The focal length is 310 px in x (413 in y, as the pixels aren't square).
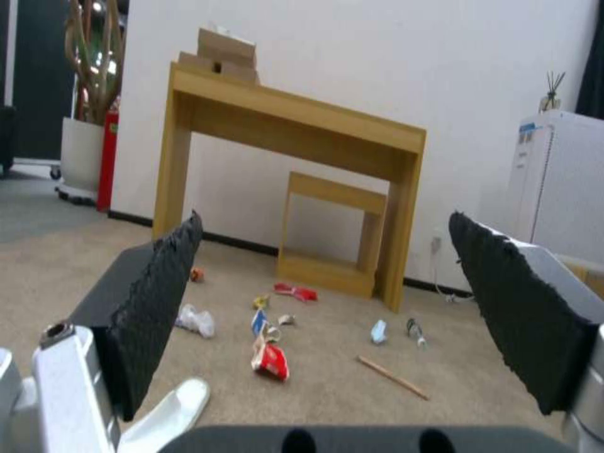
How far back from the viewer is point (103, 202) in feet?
7.318

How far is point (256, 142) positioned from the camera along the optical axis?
187.7 centimetres

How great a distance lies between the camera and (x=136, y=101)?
2.090 metres

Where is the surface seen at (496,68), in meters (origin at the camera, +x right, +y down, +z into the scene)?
(1.419, -0.854, 2.220)

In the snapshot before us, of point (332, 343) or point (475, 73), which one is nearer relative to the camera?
point (332, 343)

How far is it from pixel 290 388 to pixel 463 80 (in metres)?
2.131

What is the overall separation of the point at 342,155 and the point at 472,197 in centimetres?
110.3

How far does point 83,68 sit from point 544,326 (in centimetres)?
293.8

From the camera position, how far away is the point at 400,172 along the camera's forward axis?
5.937 ft

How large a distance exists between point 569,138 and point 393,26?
1.185 m

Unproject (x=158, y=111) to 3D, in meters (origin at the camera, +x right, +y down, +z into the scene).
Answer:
(-1.000, -0.586, 2.105)

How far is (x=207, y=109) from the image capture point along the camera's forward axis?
1.819 m

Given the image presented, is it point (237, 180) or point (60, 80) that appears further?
point (60, 80)

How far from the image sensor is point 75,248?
1455 millimetres

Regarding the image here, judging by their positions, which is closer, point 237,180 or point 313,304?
point 313,304

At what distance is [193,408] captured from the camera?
666 mm

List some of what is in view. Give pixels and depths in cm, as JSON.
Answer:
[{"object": "white appliance", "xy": [557, 183], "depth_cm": 171.8}]

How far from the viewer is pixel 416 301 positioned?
1.942 m
